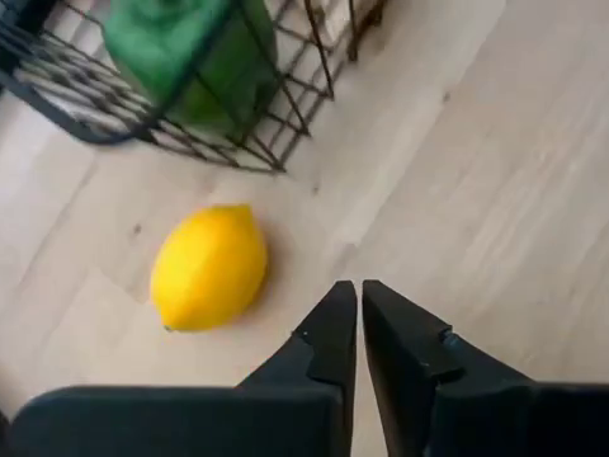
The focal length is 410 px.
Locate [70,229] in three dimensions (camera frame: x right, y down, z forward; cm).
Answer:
(-15.7, 0.0, 27.9)

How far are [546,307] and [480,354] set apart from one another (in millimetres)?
146

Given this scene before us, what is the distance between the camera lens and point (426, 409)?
59 mm

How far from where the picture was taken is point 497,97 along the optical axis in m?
0.207

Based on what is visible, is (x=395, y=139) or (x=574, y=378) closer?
(x=574, y=378)

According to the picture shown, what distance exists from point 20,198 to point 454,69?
0.990 feet

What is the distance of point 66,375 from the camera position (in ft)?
0.849

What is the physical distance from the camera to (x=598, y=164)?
0.188 m

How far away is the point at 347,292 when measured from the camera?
0.317ft

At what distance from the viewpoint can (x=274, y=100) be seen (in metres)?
0.246

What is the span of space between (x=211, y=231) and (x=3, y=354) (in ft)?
0.648

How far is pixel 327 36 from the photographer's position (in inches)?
9.55

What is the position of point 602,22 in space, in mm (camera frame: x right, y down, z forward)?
(148, -102, 198)

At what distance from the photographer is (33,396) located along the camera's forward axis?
0.866 feet

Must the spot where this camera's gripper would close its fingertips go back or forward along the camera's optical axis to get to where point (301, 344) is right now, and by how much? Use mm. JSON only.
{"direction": "back", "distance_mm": 39}

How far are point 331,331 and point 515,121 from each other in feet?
0.586

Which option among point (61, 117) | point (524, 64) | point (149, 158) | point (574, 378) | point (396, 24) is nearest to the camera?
point (61, 117)

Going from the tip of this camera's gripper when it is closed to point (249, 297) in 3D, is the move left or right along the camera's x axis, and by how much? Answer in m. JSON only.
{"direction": "left", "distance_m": 0.041}

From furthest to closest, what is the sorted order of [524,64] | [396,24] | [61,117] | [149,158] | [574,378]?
[149,158], [396,24], [524,64], [574,378], [61,117]

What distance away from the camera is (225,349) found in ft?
0.749

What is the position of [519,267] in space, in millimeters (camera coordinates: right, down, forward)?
(102, 18, 190)

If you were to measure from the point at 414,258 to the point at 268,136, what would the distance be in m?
0.109

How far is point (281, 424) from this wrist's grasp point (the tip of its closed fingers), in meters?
0.075

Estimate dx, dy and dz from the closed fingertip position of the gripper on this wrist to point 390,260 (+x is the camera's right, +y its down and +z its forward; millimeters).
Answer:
(30, -3, 100)

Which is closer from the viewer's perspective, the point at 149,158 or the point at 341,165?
the point at 341,165

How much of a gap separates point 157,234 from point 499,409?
243 millimetres

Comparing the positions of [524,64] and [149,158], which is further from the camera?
[149,158]
